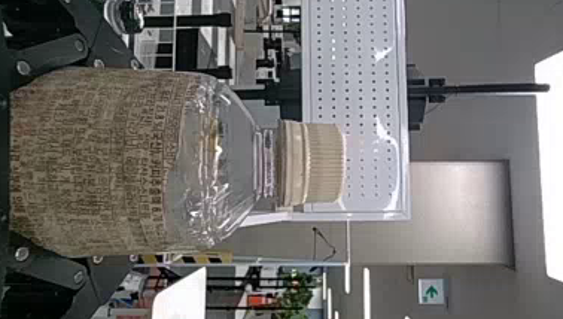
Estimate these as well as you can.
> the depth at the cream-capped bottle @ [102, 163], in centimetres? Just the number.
9.1
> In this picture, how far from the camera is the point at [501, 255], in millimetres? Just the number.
2136
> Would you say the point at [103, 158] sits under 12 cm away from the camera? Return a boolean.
true
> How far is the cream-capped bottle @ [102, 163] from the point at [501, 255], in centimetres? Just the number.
262.0
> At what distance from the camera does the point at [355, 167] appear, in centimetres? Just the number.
56.8
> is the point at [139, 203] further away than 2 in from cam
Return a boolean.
true
